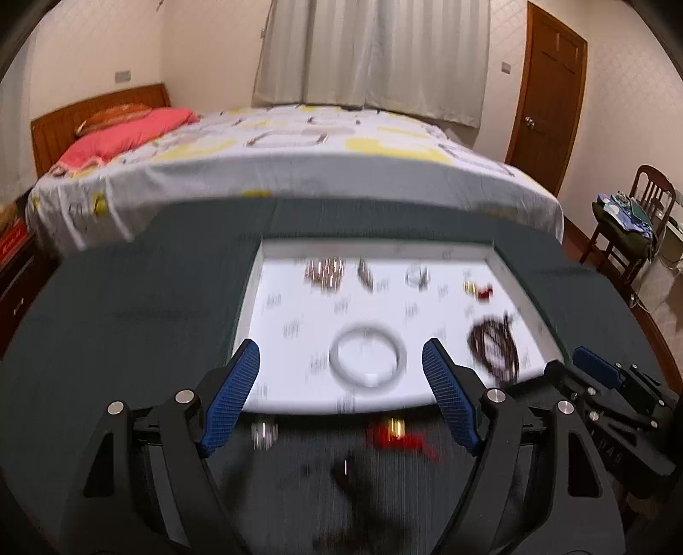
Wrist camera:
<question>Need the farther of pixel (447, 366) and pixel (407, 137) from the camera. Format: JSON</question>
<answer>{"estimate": "pixel (407, 137)"}</answer>
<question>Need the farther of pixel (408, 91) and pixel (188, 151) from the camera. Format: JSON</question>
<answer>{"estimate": "pixel (408, 91)"}</answer>
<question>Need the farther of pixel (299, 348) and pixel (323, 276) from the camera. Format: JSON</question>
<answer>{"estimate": "pixel (323, 276)"}</answer>
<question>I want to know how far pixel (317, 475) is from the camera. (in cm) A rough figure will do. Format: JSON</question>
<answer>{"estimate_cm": 15}</answer>
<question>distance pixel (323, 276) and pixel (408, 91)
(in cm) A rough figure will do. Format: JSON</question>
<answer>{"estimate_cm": 179}</answer>
